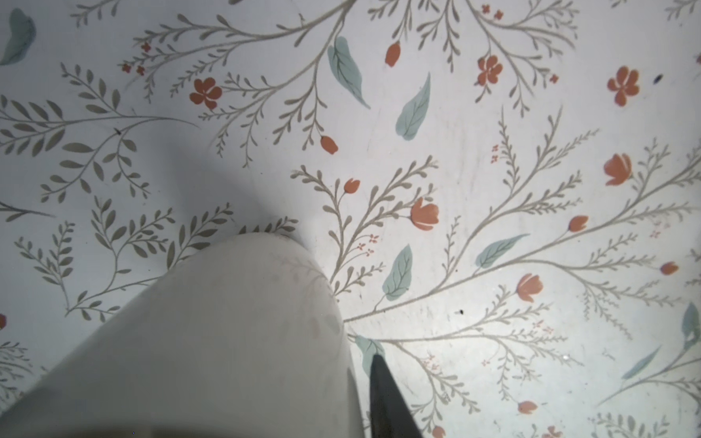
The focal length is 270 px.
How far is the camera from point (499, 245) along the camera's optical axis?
15.2 cm

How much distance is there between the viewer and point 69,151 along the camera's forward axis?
5.21 inches

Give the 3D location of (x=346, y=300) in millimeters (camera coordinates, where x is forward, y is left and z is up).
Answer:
(153, 3, -44)

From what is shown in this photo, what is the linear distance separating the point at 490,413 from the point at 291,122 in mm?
202

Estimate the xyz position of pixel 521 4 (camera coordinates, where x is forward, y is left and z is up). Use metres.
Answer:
(0.133, -0.083, 0.097)

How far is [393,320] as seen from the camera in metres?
0.16

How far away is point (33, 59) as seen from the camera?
125mm

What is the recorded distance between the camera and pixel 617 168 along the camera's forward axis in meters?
0.15

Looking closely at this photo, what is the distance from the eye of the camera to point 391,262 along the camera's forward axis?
15.1cm

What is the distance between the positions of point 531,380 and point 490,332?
42 millimetres

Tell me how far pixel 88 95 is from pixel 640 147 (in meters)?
0.29

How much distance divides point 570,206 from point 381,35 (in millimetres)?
132

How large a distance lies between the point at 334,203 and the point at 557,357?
16.0cm

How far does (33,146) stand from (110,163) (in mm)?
39

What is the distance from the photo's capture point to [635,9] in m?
0.14

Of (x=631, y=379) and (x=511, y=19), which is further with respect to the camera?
(x=631, y=379)

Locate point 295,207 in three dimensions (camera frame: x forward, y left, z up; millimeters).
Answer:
(143, 30, 6)

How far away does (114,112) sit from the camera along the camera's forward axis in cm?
13.1

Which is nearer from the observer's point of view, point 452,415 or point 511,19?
point 511,19

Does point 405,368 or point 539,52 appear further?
point 405,368

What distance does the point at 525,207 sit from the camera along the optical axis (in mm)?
149
